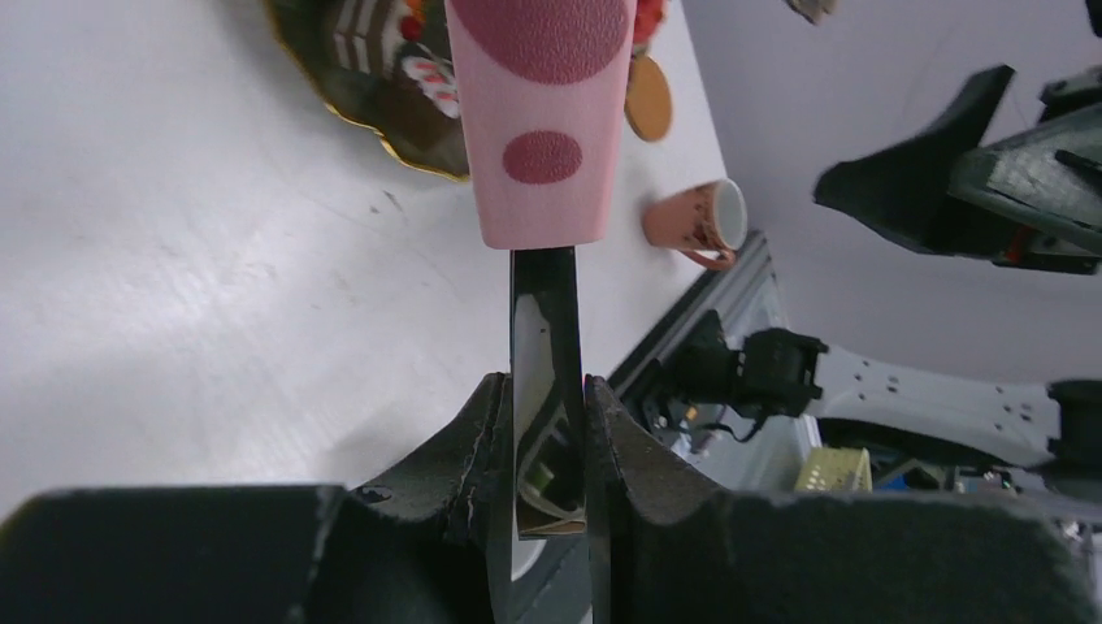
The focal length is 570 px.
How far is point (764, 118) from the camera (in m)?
0.72
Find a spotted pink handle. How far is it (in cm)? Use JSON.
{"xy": [541, 51], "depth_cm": 7.0}
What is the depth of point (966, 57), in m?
0.58
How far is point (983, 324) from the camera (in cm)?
72.2
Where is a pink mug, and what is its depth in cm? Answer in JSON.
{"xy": [698, 221], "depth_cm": 53.9}
